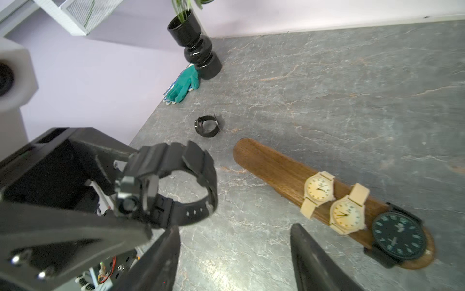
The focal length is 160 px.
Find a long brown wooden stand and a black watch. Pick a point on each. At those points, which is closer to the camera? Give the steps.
Long brown wooden stand: pixel (286, 174), depth ≈ 23.5 cm
Black watch: pixel (399, 245), depth ≈ 15.6 cm
Depths: 15.6 < 23.5
Closer: black watch
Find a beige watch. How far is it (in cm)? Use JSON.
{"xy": [347, 208], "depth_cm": 18.3}
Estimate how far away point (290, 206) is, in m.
0.29
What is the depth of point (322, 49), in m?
0.43
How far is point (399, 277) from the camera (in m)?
0.20
